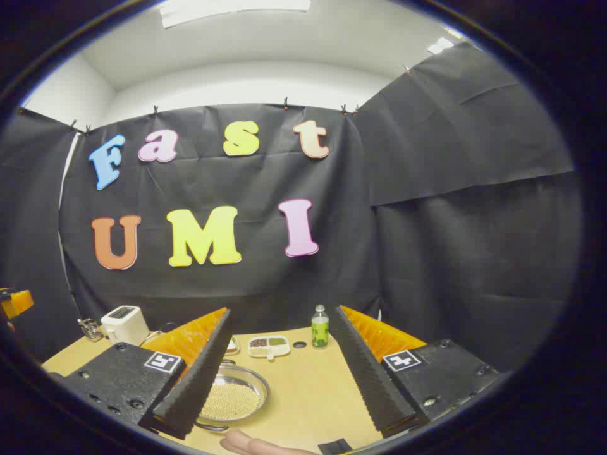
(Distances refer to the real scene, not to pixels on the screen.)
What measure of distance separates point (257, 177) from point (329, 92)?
41.31 inches

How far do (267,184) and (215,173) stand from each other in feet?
0.898

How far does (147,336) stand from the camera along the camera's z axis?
568 mm

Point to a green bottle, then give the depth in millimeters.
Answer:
[320, 327], 632 millimeters

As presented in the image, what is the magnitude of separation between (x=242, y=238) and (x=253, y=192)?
0.872ft

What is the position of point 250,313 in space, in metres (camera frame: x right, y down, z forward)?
(-0.247, 0.478, 0.882)

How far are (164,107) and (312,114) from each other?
956mm

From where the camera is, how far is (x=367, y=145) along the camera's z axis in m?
1.087

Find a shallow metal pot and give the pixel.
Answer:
(234, 398)

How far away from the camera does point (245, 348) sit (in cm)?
64.0

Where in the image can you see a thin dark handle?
[209,427]

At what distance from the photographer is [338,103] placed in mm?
1229

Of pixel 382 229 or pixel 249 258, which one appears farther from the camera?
pixel 382 229

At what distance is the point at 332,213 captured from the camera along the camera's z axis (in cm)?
107.9

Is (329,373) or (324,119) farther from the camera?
(324,119)

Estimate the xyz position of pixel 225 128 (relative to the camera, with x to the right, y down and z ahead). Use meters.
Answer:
(-0.411, -0.627, 0.936)

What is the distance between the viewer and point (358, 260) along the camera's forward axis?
1.067 meters

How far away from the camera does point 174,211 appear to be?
0.833 meters

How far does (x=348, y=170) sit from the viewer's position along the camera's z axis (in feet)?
3.665

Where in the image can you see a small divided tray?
[269,345]

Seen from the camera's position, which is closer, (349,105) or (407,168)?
(407,168)
